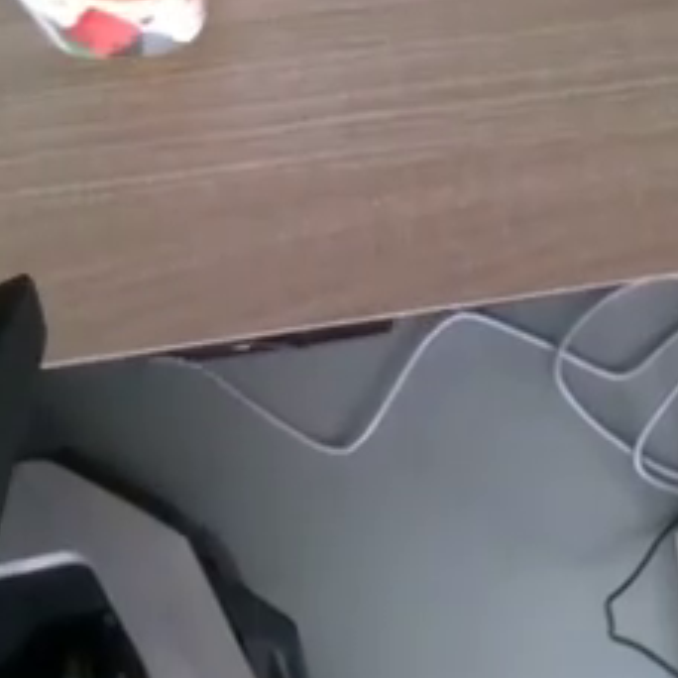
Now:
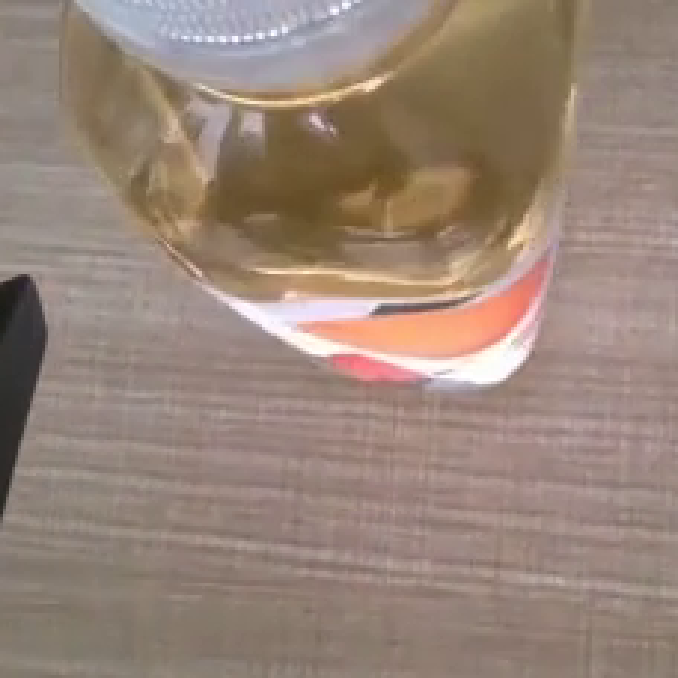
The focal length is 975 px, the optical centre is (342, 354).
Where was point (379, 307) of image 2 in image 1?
out of view
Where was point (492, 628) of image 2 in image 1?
[222, 202]
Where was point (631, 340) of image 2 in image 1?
[270, 10]
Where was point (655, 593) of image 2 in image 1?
[312, 159]
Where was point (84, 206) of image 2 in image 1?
out of view
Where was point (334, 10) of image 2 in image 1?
out of view
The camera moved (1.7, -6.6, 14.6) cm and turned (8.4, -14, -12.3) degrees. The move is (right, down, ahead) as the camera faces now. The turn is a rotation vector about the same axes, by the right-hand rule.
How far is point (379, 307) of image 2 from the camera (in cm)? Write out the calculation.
Same point in image 1: out of view, so can't triangulate
Estimated depth ≈ 11.7 cm
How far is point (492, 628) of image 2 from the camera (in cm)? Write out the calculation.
Same point in image 1: (222, 202)
Lens distortion: small
With the camera's turn undone = (222, 202) rotated by (-8.4, 14, 12.3) degrees = (480, 349)
Disparity in y = 349 − 628 = -279 px
Pixels from centre = 349 − 354 = -5 px
Depth = (focal length × move down − pixels from centre × move ahead) / disparity = (975 × (-6.6) − (-5) × 14.6) / (-279) = (-6435 − (-73)) / (-279) = -6362 / (-279) = 22.8 cm
